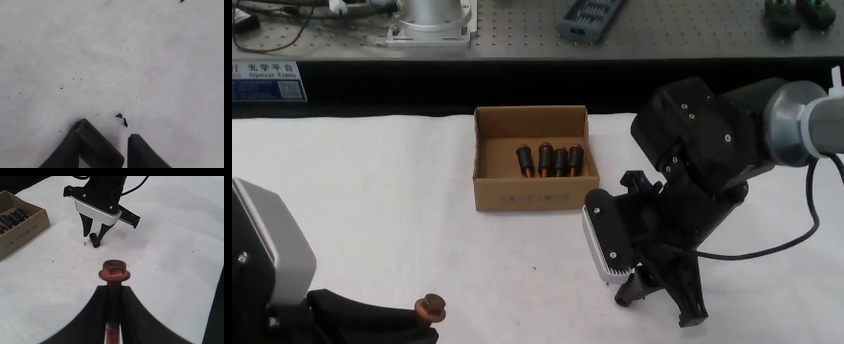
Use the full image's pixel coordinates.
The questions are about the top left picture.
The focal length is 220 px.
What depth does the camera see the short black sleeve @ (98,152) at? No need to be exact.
124 mm.

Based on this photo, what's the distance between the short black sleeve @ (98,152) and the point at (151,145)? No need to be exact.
45 mm.

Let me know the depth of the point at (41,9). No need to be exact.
122 mm.

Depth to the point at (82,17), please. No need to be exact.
129 mm.

